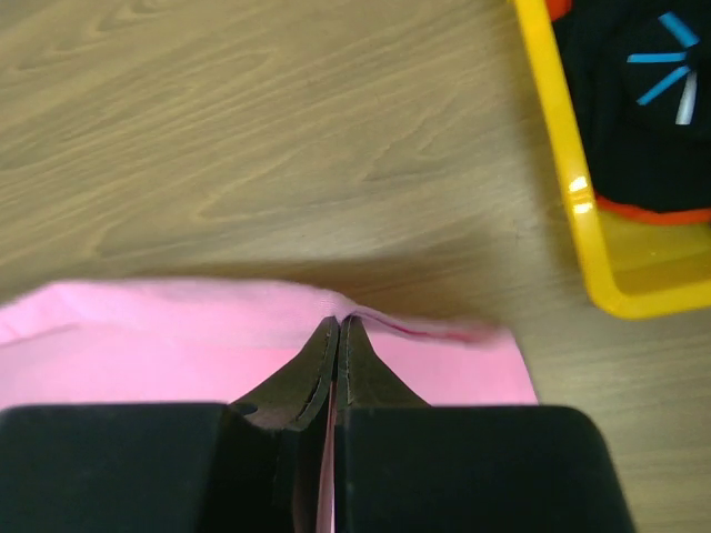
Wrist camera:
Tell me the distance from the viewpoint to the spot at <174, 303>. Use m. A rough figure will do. That's 0.33 m.
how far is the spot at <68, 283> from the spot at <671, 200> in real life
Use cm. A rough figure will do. It's about 43 cm.
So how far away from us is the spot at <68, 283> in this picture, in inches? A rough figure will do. Close to 14 in.
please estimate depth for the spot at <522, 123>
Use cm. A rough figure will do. Close to 27 cm.
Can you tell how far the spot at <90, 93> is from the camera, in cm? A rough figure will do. About 36 cm.
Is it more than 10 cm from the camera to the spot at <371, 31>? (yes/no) Yes.
